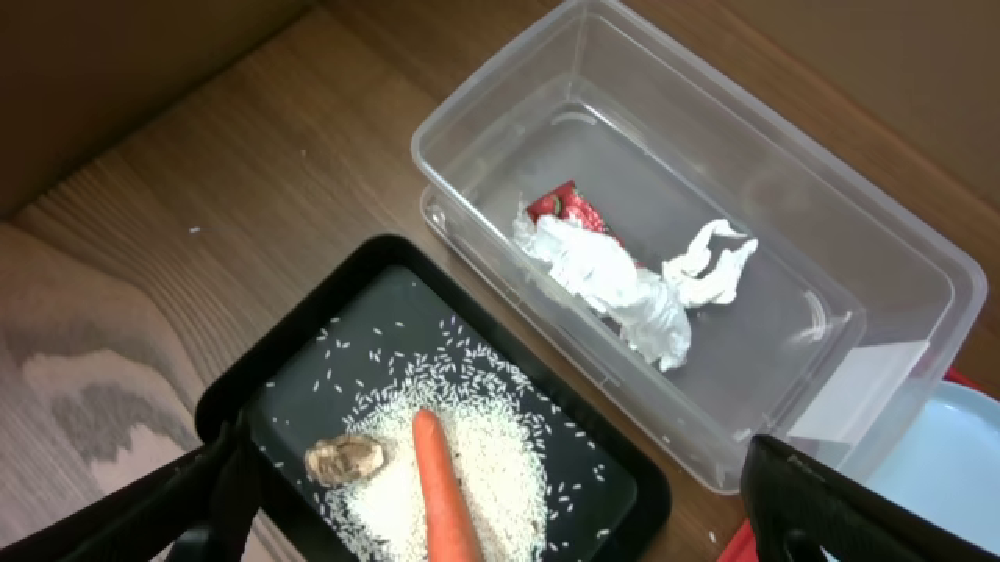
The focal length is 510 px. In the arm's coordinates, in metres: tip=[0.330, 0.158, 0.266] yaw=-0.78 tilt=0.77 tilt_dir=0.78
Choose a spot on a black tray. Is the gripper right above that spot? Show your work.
Black tray: pixel (386, 289)
Going straight down, the gripper lands at: (490, 452)
Offset right in the image ≈ -0.082 m
Offset up in the image ≈ 0.119 m
Image right, in the arm's axes = (cos(yaw), sin(yaw)) = (cos(-0.78), sin(-0.78)) = (0.711, -0.703)
Image up, in the arm's axes = (-sin(yaw), cos(yaw)) = (0.703, 0.711)
Move = offset right × image right + offset up × image up = -0.082 × (0.711, -0.703) + 0.119 × (0.703, 0.711) = (0.025, 0.142) m
Goal = tip + move = (0.330, 0.158) + (0.025, 0.142) = (0.355, 0.300) m
Length of the move = √(0.025² + 0.142²) = 0.144 m
Lined up (within 0.02 m)? 0.144 ≥ 0.02, so no
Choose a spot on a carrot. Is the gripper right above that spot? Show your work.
Carrot: pixel (449, 514)
Going straight down, the gripper lands at: (490, 452)
Offset right in the image ≈ -0.026 m
Offset up in the image ≈ -0.038 m
Image right, in the arm's axes = (cos(yaw), sin(yaw)) = (cos(-0.78), sin(-0.78)) = (0.711, -0.703)
Image up, in the arm's axes = (-sin(yaw), cos(yaw)) = (0.703, 0.711)
Move = offset right × image right + offset up × image up = -0.026 × (0.711, -0.703) + (-0.038) × (0.703, 0.711) = (-0.045, -0.009) m
Goal = tip + move = (0.330, 0.158) + (-0.045, -0.009) = (0.285, 0.149) m
Length of the move = √((-0.045)² + (-0.009)²) = 0.046 m
Lined up (within 0.02 m)? 0.046 ≥ 0.02, so no
